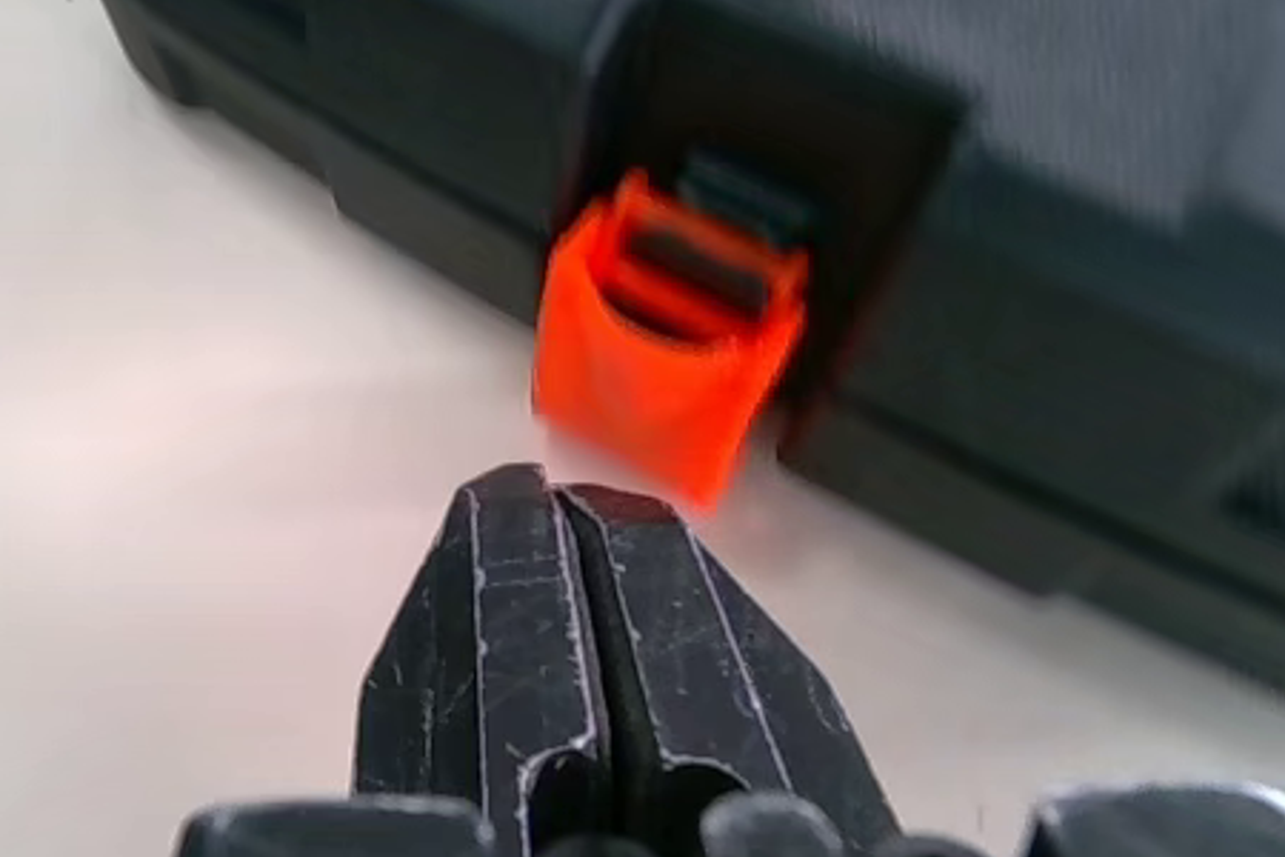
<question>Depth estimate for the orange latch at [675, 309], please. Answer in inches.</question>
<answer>The depth is 5.4 inches.</answer>
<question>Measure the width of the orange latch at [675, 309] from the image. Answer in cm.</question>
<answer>roughly 3.0 centimeters</answer>
